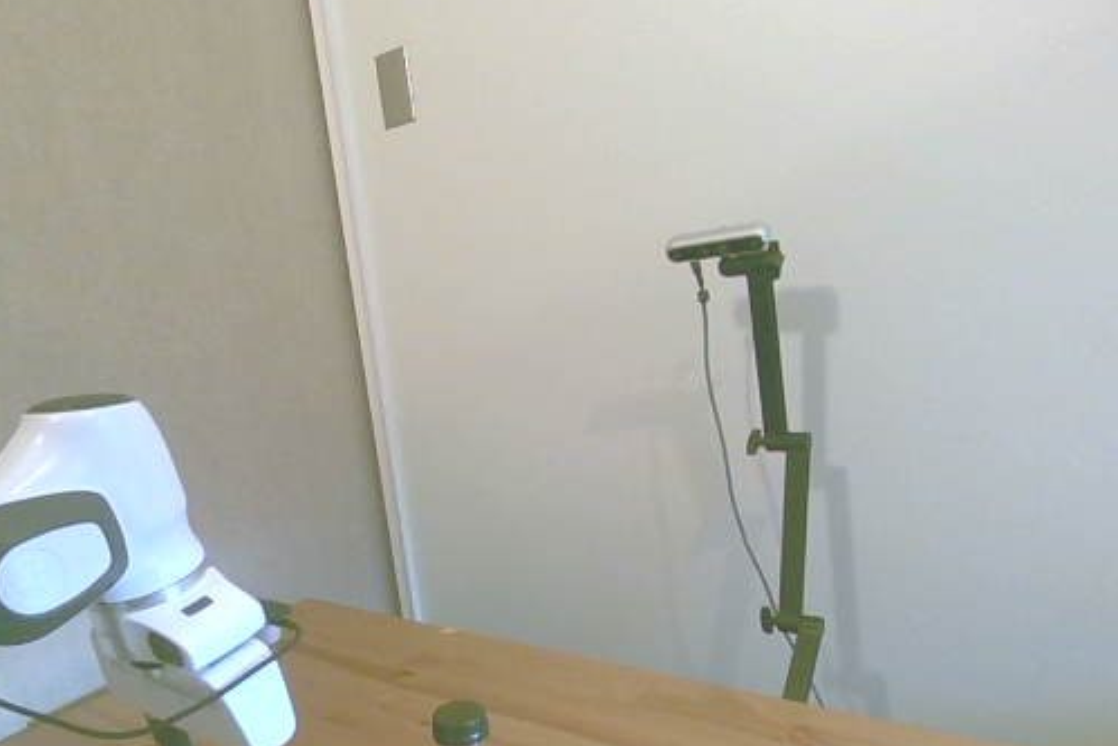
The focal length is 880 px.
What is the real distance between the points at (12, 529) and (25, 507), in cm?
1.7
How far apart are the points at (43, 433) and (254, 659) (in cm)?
19.4
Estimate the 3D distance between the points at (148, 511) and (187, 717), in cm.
16.3
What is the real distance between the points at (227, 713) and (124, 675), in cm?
13.9
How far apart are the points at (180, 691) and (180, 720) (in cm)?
3.3
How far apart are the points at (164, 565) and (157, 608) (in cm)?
2.9
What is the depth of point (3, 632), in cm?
50.3
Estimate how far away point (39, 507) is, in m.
0.51
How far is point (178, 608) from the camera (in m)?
0.59
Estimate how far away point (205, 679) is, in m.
0.57
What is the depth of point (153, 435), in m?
0.57
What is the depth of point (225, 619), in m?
0.58
